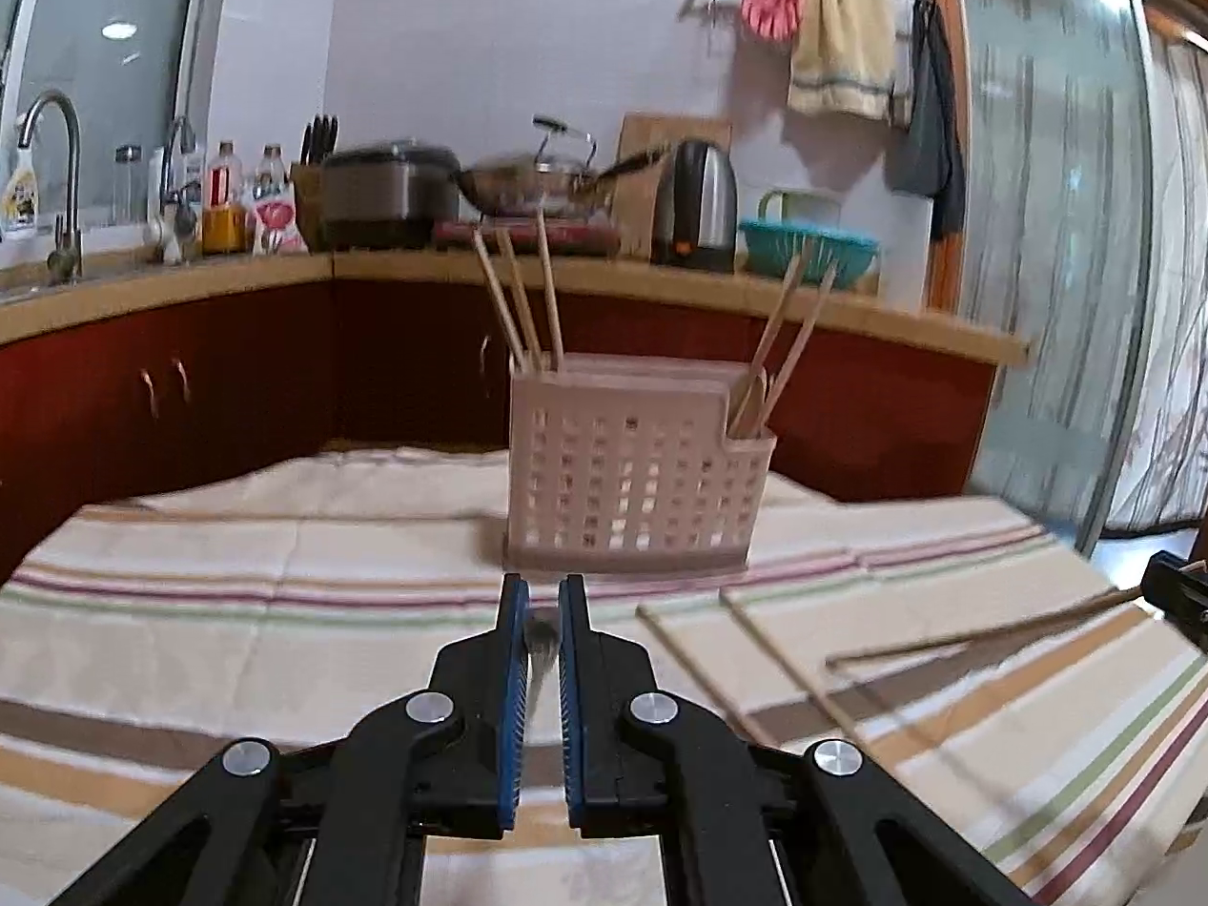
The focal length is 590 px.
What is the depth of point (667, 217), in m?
0.896
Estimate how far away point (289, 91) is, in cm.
136.6
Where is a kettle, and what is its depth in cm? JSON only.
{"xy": [694, 196], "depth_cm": 86.0}
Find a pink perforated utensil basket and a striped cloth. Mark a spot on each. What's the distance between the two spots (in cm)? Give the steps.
Pink perforated utensil basket: at (630, 476), depth ≈ 37.9 cm
Striped cloth: at (281, 601), depth ≈ 35.2 cm
Gap in the image plane ≈ 24.4 cm
Depth gap = 37.9 - 35.2 = 2.7 cm
Straight-line distance = sqrt(gap in the image plane^2 + depth gap^2) = sqrt(24.4^2 + 2.7^2) = 24.5 cm
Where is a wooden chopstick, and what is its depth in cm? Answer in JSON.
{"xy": [667, 640], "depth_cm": 34.7}
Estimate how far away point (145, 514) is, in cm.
43.5
